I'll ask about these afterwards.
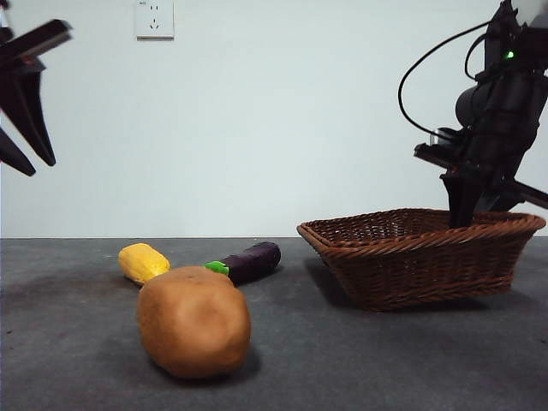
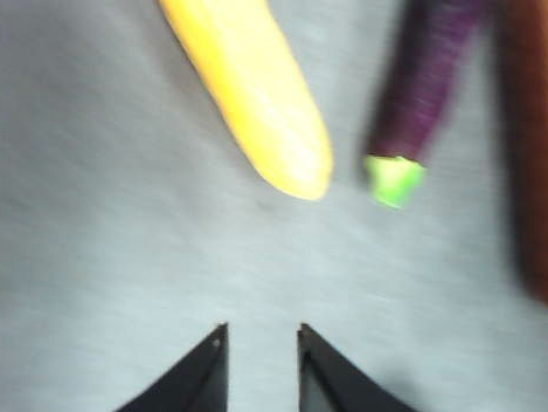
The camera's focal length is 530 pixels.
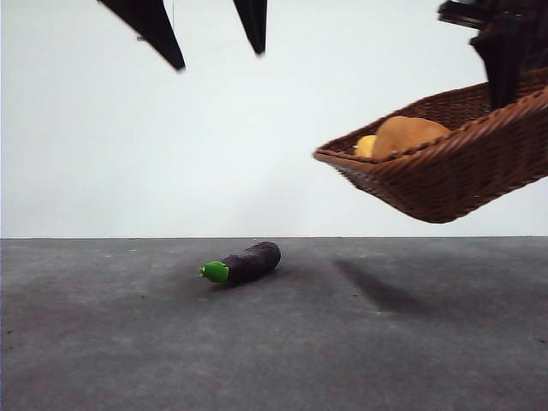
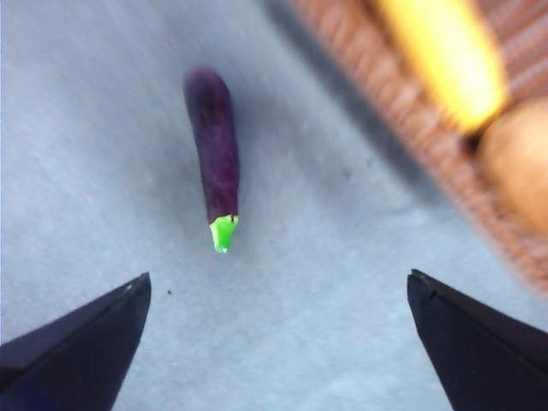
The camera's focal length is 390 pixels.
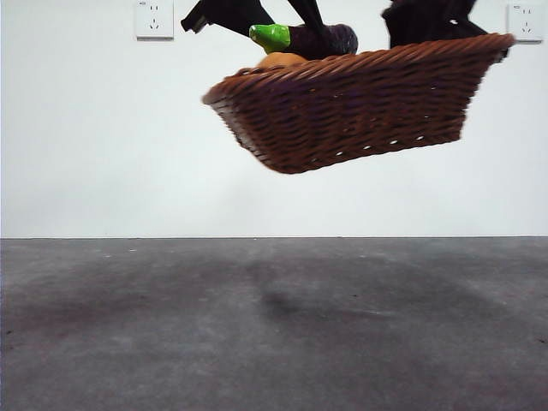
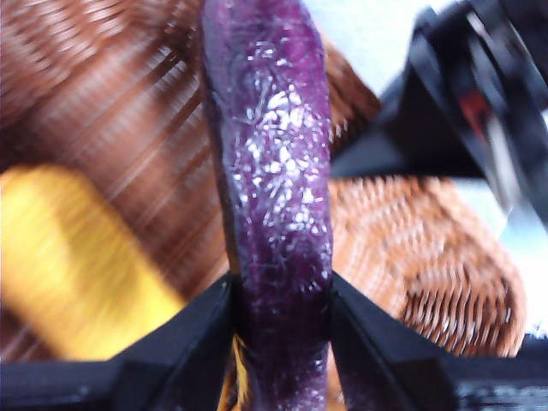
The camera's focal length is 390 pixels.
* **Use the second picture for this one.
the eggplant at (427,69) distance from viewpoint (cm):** 31.0
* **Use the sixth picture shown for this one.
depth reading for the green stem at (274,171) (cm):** 9.5
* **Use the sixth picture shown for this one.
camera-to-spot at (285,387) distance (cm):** 10.7
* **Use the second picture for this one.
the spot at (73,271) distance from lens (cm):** 23.5
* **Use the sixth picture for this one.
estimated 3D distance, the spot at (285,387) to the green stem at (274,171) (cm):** 6.0
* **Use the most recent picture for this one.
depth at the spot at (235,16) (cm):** 9.1
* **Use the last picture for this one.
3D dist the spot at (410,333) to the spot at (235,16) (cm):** 8.2
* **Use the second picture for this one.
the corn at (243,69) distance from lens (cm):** 24.9
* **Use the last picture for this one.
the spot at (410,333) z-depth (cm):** 8.6
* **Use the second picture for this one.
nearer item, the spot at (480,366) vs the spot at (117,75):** spot at (117,75)
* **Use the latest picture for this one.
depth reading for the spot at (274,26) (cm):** 9.1
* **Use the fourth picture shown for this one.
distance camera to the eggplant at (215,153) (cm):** 34.5
